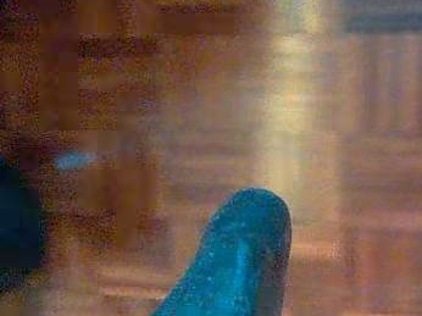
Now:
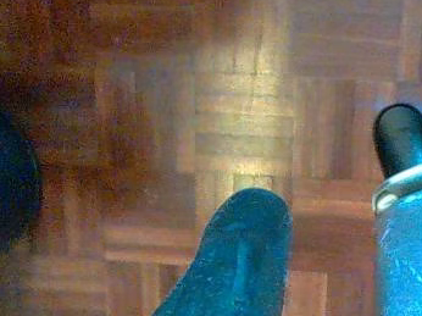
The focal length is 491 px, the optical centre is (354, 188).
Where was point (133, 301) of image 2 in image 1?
out of view
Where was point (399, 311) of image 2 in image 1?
moved
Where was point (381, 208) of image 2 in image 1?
hidden
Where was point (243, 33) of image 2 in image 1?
[202, 96]
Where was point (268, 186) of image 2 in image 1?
hidden
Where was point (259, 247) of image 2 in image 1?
on the gripper
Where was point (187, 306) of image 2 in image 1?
on the gripper
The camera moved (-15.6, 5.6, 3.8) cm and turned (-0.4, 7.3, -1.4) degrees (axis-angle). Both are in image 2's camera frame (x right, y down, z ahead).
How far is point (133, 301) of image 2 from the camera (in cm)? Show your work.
Match in image 1: out of view, so can't triangulate
Estimated depth: about 71.7 cm
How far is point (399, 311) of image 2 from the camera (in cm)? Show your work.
Match in image 1: it moved, so can't triangulate
Estimated depth: about 13.9 cm
